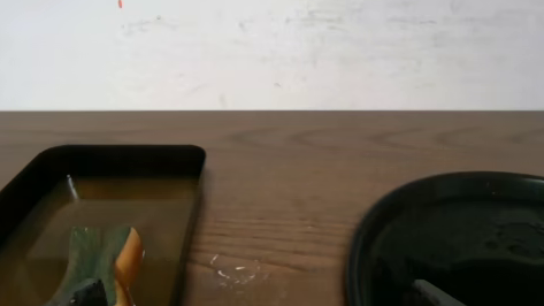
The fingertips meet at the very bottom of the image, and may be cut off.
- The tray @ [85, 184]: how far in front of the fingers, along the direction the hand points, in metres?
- roughly 0.303 m
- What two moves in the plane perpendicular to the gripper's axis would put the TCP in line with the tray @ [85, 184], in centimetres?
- left 19.6 cm, down 13.3 cm
